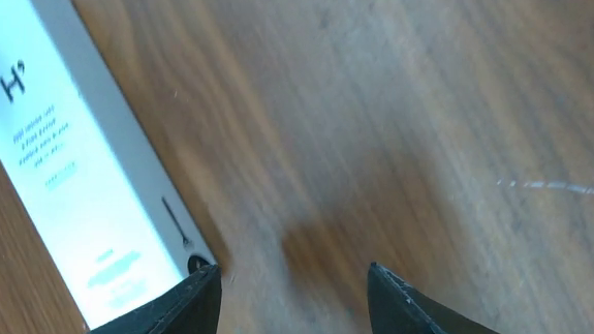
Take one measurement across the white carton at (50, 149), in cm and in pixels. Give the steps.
Actual size ≈ 6.4 cm
Opposite edges: (7, 173), (128, 107)
Size in pixels = √((128 − 7)² + (173 − 107)²) = 138 px
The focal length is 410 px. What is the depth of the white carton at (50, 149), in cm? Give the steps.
Distance = focal length × actual size / size in pixels = 410 × 6.4 / 138 = 19.0 cm
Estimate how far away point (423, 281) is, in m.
0.18
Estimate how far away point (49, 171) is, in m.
0.18
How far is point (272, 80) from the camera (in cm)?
18.9
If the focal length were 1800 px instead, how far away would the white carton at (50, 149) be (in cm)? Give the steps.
Distance = focal length × actual size / size in pixels = 1800 × 6.4 / 138 = 83.5 cm
